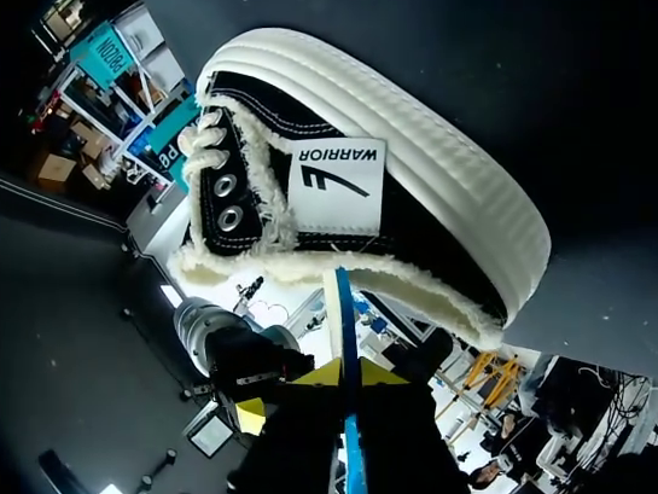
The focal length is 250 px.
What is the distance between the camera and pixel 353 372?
0.08 meters

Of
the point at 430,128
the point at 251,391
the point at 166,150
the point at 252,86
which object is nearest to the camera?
the point at 430,128

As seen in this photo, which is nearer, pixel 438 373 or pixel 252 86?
pixel 252 86

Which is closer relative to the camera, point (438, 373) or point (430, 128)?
point (430, 128)

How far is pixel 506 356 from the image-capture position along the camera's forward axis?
2231mm

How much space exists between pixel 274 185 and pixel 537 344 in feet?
0.69

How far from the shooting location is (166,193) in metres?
2.93

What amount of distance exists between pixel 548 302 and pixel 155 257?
3854 millimetres

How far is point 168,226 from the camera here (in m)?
2.97

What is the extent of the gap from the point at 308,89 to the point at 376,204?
59 mm

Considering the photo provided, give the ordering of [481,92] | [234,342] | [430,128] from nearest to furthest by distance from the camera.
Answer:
[481,92]
[430,128]
[234,342]

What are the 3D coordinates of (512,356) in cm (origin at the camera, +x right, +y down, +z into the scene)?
(206.7, 122.8, 211.9)

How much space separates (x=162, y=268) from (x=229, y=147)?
369.8 centimetres

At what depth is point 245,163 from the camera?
0.341 feet

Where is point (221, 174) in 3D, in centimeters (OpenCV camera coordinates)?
(-5.0, -3.4, 10.7)

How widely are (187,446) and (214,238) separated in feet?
11.08

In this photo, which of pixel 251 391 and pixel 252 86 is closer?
pixel 252 86

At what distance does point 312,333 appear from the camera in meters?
2.73

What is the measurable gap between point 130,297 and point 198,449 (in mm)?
2475

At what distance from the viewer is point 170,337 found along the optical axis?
2.73 meters

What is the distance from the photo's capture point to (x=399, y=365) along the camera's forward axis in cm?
256.0

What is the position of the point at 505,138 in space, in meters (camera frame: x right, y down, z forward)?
(0.060, -0.039, 0.067)

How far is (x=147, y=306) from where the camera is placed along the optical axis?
2.72 m
